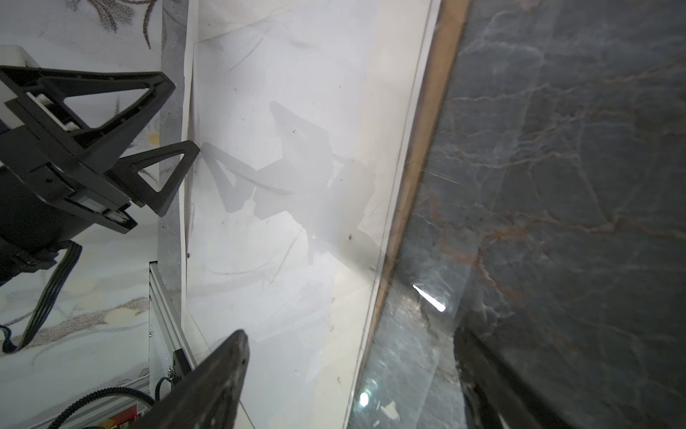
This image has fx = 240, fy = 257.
How much farther away does point (210, 314) sit than the brown backing panel at (423, 147)? In millimetres, please. Digits only.
Answer: 177
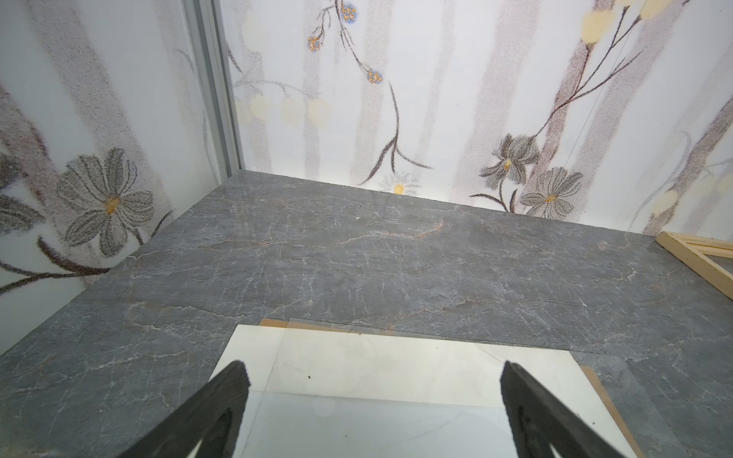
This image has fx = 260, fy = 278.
How much farther away does point (184, 50) sit than the brown backing panel at (273, 323)? In millimetres, please. Digits only.
Answer: 125
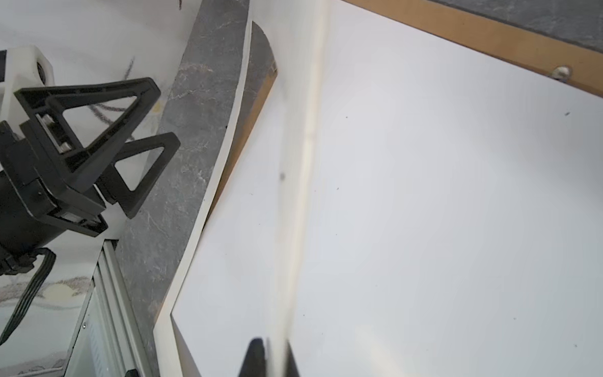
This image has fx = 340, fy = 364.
How much farther away does point (416, 58) sit than point (492, 260)? In millimetres, please. Digits only.
Answer: 36
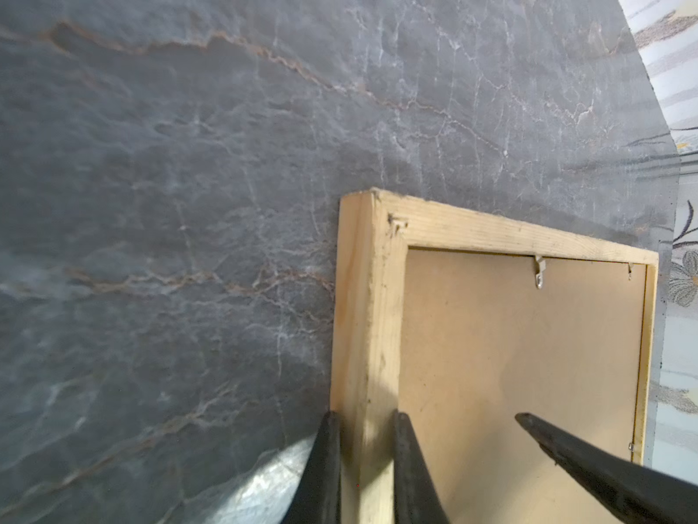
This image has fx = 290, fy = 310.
How much farther away does point (529, 36) sit than the grey marbled worktop at (121, 227)? In millimetres, please. Digits only.
Answer: 97
